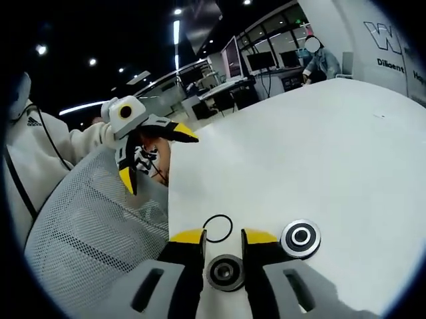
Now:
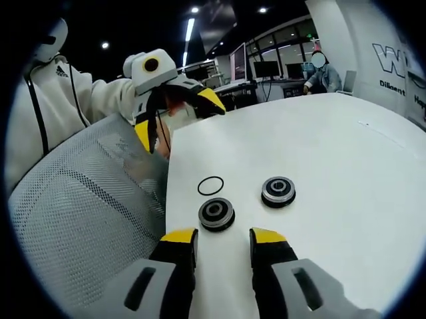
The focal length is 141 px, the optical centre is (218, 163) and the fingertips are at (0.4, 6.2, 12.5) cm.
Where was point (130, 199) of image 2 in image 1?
[129, 252]
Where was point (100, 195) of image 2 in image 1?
[98, 257]
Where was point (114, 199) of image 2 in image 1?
[112, 258]
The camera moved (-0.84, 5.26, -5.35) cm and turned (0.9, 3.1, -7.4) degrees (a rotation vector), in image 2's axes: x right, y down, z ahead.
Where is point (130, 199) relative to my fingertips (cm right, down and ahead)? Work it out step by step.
In image 1: (129, 252)
Lens distortion: too large to triangulate
Depth: about 18.4 cm
Right of the camera: about -13.8 cm
Down from the camera: about 5.6 cm
Offset = (right, down, depth) - fingertips = (-13.8, 5.6, 18.4) - (0.4, 6.2, 12.5) = (-14.2, -0.6, 5.9) cm
Would the fingertips close on that exact spot? no
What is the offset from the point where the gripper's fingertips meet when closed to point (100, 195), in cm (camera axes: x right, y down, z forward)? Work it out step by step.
In image 1: (98, 257)
Lens distortion: too large to triangulate
Depth: about 13.4 cm
Right of the camera: about -15.5 cm
Down from the camera: about 4.3 cm
Offset = (right, down, depth) - fingertips = (-15.5, 4.3, 13.4) - (0.4, 6.2, 12.5) = (-15.9, -1.9, 0.9) cm
Would the fingertips close on that exact spot? no
